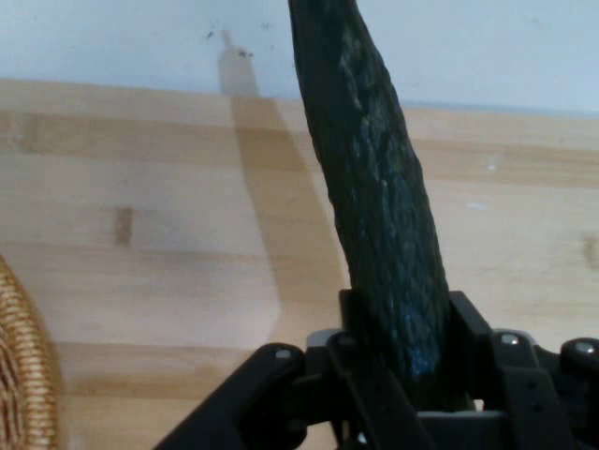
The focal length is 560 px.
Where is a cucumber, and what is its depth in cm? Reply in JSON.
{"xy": [378, 187], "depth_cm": 15.9}
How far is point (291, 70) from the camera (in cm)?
34.9
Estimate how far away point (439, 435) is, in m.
0.105
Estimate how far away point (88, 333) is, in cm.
27.8
